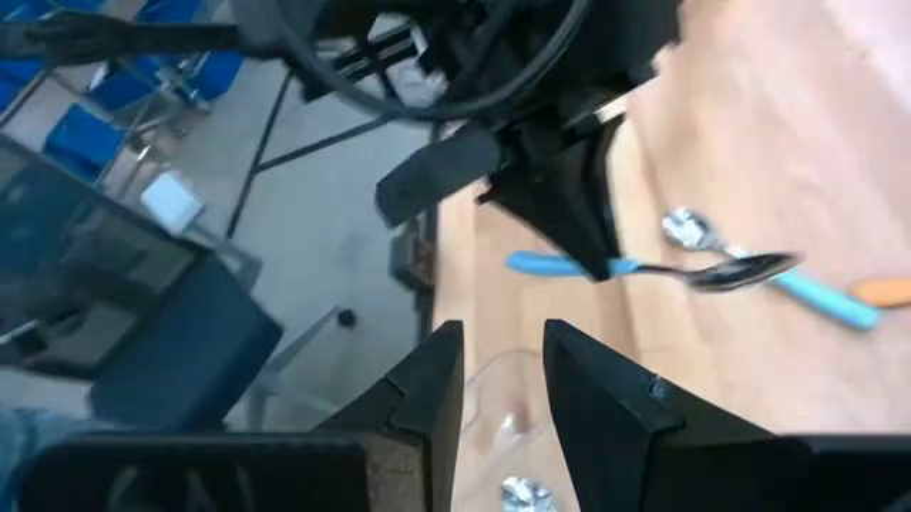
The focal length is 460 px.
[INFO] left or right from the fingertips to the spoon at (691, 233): right
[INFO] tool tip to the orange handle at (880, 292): 33 centimetres
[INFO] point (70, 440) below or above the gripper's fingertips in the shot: below
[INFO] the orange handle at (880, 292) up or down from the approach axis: down
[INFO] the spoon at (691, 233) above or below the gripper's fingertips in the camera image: above
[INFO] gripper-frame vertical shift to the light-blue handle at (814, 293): down: 8 centimetres
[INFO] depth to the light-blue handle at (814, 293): 32 centimetres
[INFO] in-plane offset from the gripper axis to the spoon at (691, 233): right: 18 centimetres; down: 6 centimetres
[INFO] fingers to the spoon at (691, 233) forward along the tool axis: 27 centimetres
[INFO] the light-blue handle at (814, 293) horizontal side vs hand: right
